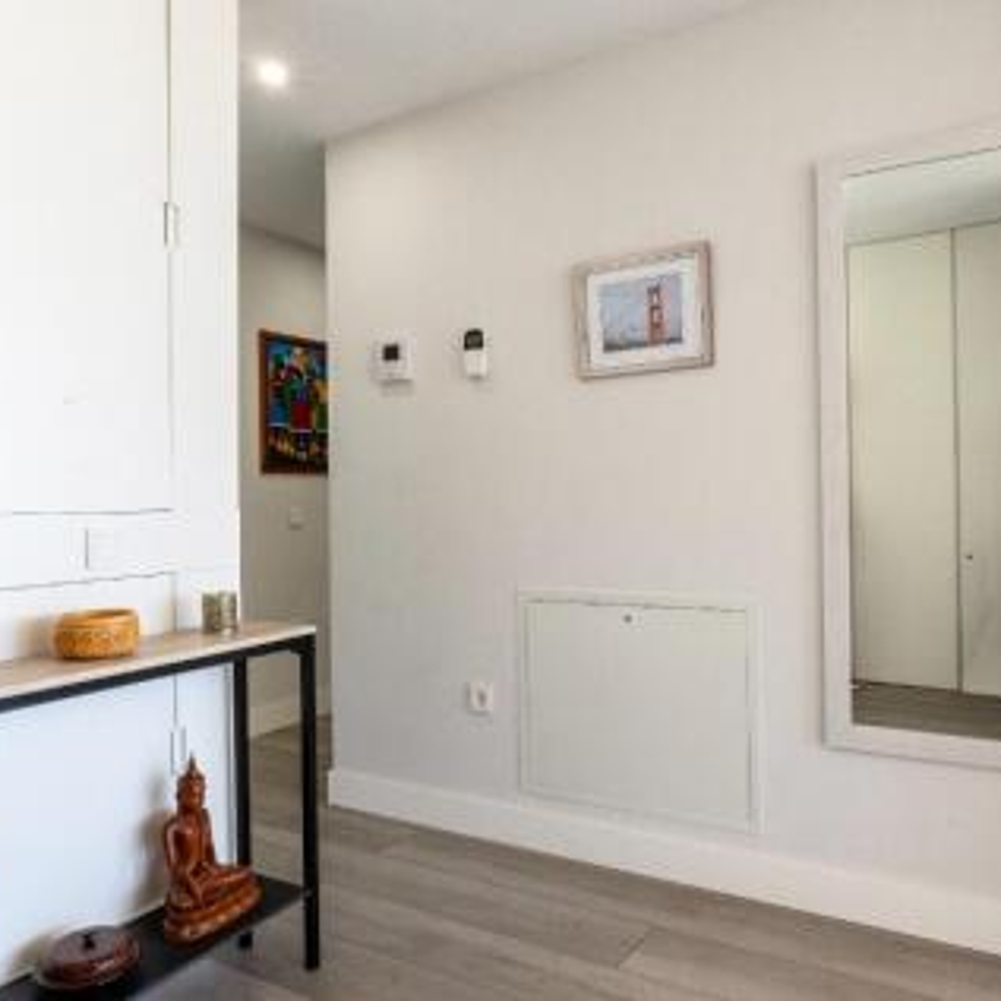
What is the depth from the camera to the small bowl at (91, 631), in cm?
165.3
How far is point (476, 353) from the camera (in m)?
2.656
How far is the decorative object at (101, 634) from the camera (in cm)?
165.3
